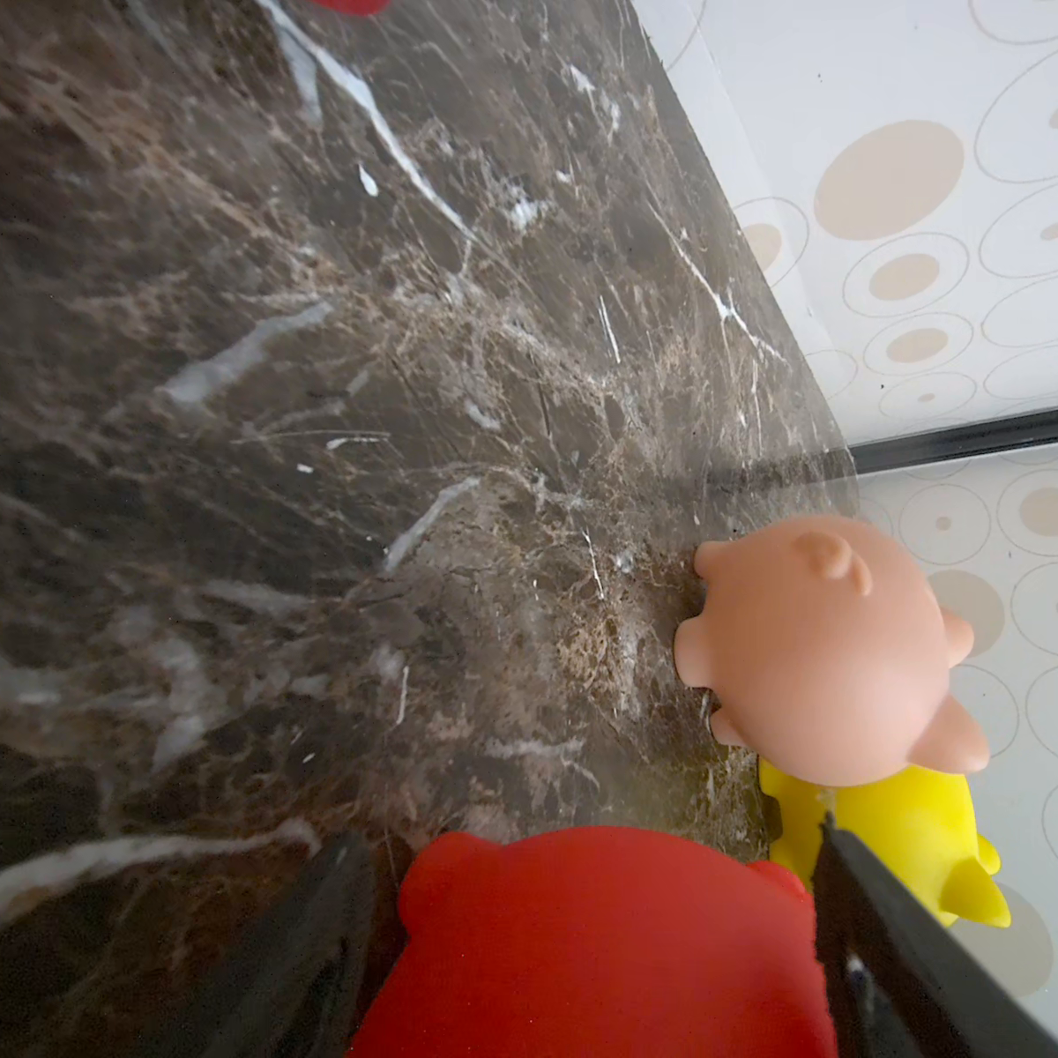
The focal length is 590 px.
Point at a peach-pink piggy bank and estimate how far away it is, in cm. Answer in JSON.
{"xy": [821, 644], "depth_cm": 22.9}
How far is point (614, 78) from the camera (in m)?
0.281
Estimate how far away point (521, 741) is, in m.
0.174
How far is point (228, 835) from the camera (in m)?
0.106
